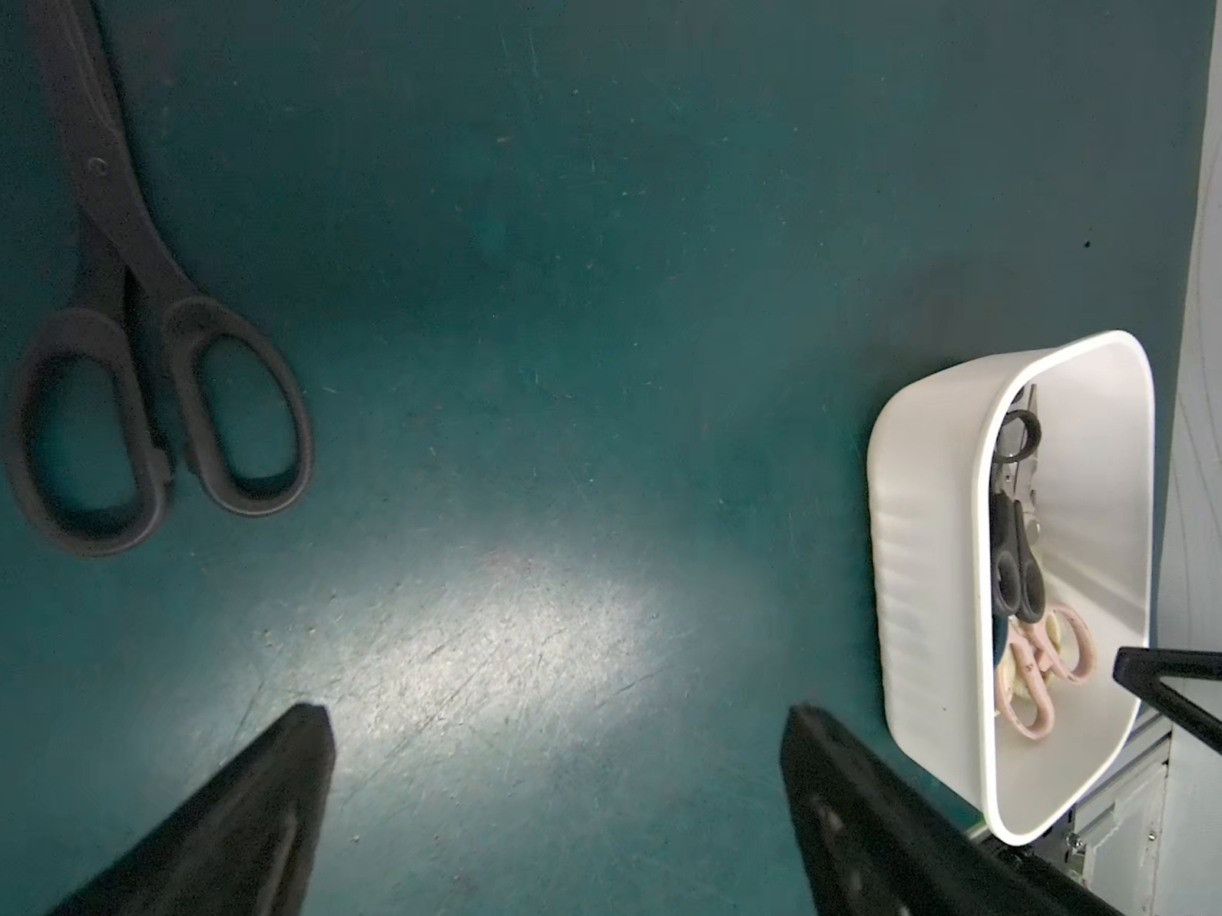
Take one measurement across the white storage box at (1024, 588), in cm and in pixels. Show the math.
Actual size ~ 16.4 cm
Edge pixels: (875, 588), (1149, 588)
Apparent size = 1149 - 875 = 274 px
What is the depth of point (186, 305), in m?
0.151
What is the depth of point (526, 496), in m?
0.208
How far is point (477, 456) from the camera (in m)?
0.198
